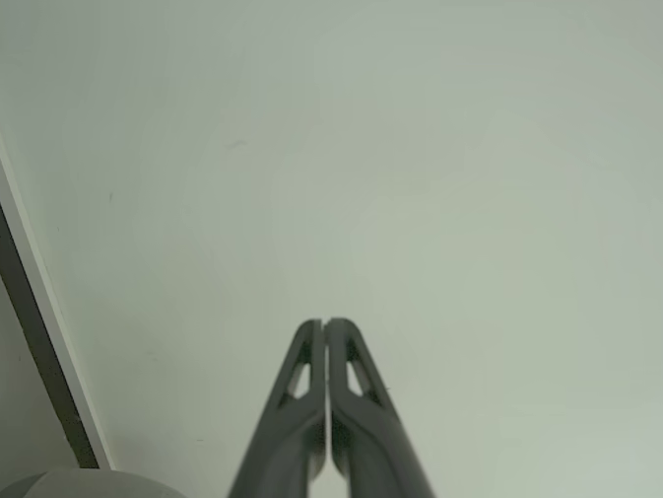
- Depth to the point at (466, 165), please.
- 63.7 centimetres.
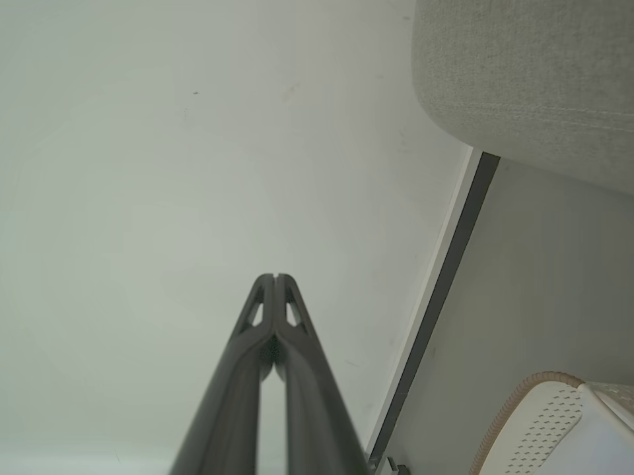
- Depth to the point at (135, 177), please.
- 57.9 centimetres.
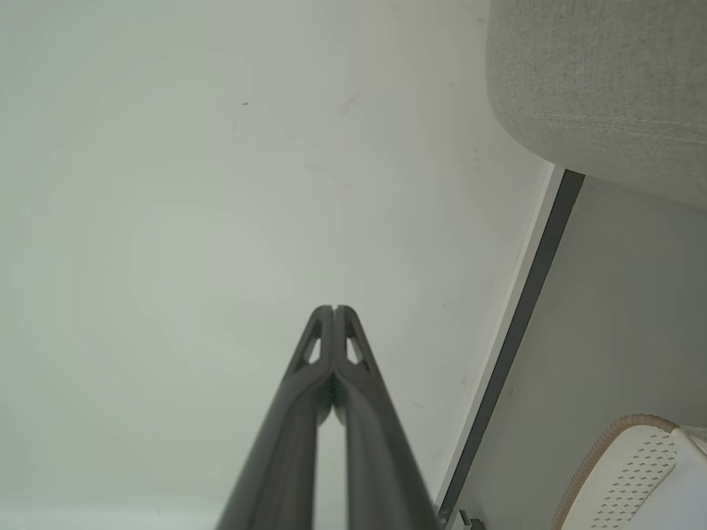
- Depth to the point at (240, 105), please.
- 56.1 centimetres.
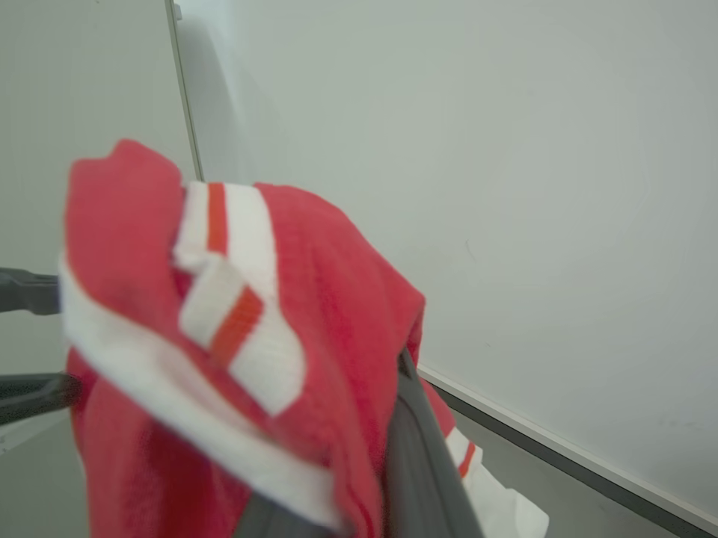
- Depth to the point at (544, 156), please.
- 40.8 centimetres.
